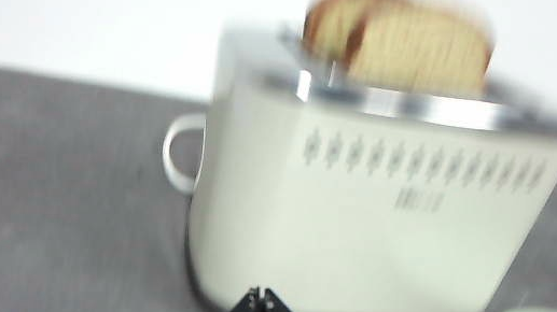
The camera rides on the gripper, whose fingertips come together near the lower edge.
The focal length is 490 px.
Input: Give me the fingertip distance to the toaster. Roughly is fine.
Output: 20 cm
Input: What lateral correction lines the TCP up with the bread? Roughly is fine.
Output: Right: 10 cm
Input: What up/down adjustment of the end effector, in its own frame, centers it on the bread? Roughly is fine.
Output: Up: 6 cm
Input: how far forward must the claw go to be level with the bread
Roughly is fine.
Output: 22 cm
